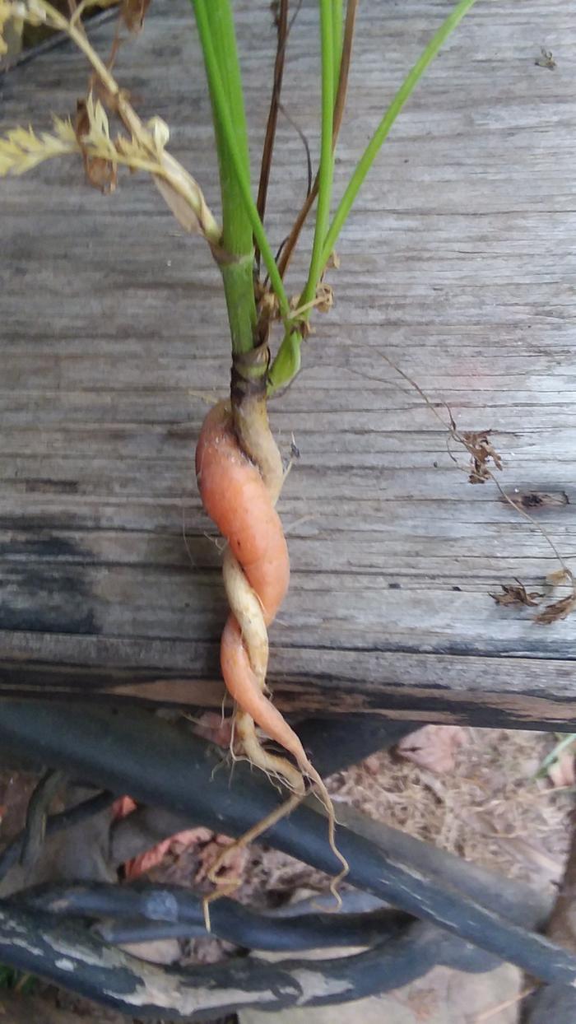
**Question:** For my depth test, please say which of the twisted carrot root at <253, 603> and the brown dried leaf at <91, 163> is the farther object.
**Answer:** The twisted carrot root, I'd say.

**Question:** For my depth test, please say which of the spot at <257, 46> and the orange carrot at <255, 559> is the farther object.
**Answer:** The spot at <257, 46>, I'd say.

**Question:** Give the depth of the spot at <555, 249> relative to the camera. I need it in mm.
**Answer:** Its depth is about 317 millimeters.

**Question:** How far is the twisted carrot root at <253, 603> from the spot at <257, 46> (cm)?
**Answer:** About 25 centimeters.

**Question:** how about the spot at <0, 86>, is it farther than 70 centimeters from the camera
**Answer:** No.

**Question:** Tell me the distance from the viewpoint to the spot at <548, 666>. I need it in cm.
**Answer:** Close to 26 centimeters.

